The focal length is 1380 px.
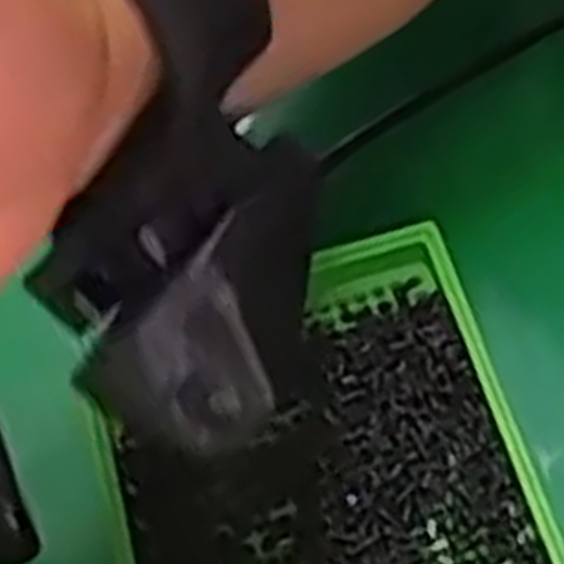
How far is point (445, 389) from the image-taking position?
1.020 feet

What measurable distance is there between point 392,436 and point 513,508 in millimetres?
31

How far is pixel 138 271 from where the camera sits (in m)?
0.23

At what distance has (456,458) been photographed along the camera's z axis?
11.99 inches

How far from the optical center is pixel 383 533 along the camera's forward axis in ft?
0.97

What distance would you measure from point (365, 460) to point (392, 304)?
4.5cm

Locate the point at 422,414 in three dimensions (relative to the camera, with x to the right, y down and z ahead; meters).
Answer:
(0.032, 0.030, 0.309)

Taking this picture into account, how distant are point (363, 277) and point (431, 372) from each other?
3.4 centimetres

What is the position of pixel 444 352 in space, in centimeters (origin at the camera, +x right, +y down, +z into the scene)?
(3.7, 1.6, 31.4)

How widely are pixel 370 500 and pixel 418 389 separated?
0.03 m

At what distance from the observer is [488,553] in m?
0.29

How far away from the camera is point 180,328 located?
220 millimetres

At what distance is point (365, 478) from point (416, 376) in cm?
2.7

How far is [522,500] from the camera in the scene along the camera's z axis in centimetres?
29.9

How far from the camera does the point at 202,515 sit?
0.30 m

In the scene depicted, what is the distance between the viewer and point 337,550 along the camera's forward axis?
0.29m

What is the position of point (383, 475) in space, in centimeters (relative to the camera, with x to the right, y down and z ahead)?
(2.2, 4.2, 30.3)

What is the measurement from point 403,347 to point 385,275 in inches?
0.97
